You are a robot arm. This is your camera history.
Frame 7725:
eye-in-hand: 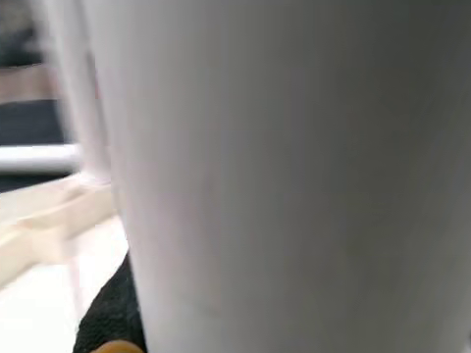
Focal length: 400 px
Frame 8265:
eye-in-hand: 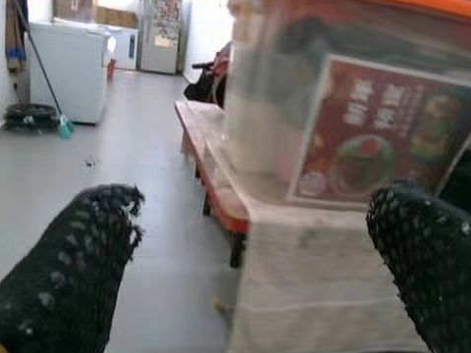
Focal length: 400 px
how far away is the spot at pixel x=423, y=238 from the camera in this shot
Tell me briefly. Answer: 8.1 cm.
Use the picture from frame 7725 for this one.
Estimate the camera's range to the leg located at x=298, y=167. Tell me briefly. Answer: It's roughly 4.4 cm from the lens.
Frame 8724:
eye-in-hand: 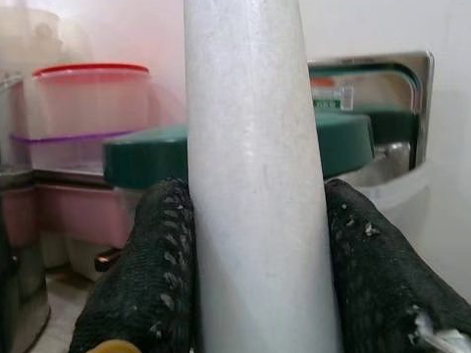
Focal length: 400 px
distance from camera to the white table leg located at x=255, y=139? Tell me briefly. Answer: It's roughly 8.2 cm from the lens.
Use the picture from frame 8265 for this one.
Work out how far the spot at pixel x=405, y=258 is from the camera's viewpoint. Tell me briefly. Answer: The depth is 8.6 cm.
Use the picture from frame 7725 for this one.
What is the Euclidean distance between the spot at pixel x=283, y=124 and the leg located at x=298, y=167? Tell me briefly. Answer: Looks like 0.5 cm.
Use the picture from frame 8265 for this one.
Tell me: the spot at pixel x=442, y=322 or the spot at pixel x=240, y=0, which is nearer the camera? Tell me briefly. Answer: The spot at pixel x=442, y=322, by the look of it.
